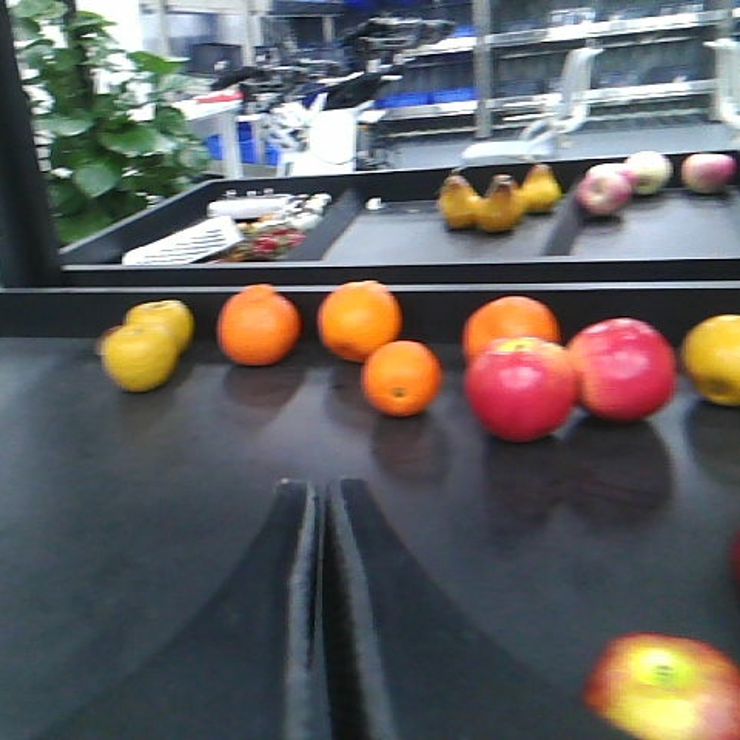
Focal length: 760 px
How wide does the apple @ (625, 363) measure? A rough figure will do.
The apple @ (625, 363) has a width of 8cm.

